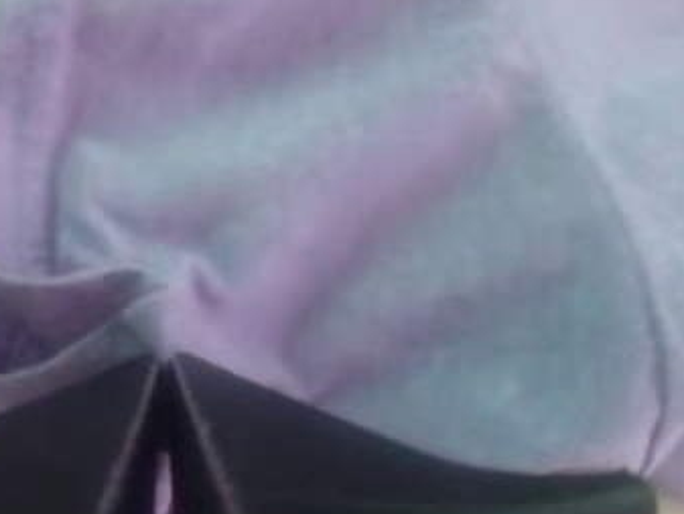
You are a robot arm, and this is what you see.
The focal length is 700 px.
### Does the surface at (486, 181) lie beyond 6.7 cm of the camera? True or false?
True

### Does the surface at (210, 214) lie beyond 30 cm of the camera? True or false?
False

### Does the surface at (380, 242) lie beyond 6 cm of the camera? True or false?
True

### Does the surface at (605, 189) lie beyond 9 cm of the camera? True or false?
True

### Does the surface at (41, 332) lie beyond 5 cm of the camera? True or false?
True

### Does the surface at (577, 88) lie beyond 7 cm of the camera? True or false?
True

